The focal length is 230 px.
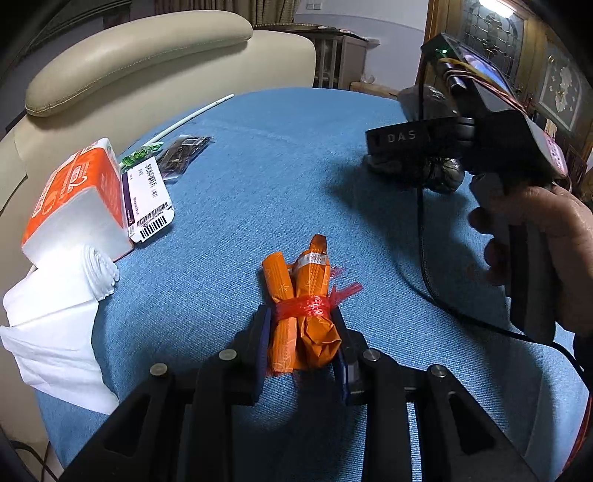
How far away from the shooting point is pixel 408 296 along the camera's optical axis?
0.454ft

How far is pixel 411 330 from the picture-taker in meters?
0.124

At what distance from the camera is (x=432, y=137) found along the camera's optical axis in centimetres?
11.0

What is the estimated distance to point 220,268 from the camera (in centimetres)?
14.8

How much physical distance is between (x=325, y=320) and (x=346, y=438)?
68mm

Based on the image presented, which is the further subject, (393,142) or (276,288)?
(393,142)

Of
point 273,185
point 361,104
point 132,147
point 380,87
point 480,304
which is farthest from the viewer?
point 380,87

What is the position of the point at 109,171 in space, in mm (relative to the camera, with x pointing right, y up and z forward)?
(-168, 75, 144)

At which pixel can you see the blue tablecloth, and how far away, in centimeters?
(259, 156), 23.5 centimeters

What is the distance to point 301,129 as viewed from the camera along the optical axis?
282 millimetres

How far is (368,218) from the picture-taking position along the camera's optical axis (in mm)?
180

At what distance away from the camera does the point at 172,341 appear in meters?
0.116

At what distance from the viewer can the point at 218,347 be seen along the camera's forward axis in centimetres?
11.7

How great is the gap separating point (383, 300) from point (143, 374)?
15.8 cm

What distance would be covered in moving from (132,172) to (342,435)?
0.292 meters

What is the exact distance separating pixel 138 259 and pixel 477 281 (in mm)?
278

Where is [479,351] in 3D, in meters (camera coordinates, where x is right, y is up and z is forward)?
(0.130, -0.069, 0.111)

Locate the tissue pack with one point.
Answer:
(74, 197)

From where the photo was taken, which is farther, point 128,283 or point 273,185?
point 273,185
